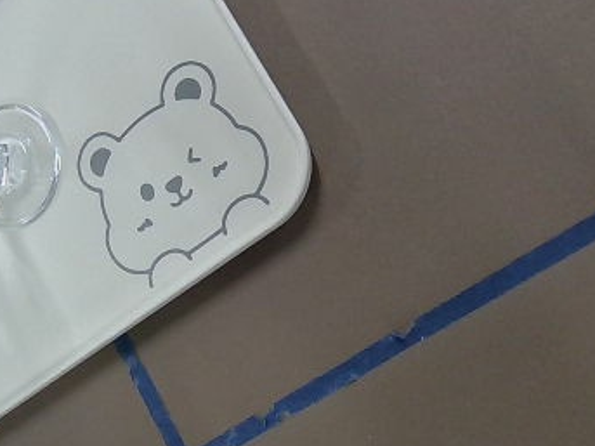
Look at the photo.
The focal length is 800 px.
How far back from the spot at (x=545, y=47) is the spot at (x=139, y=424) along the optical axis? Answer in centimetres. Number only. 5.5
Please report the distance between the lens and the spot at (x=304, y=436). Answer in centimetres. Number only. 37.5
How far is the spot at (x=576, y=285) to the spot at (x=143, y=28)? Answer in centimetres. Number only. 24.8
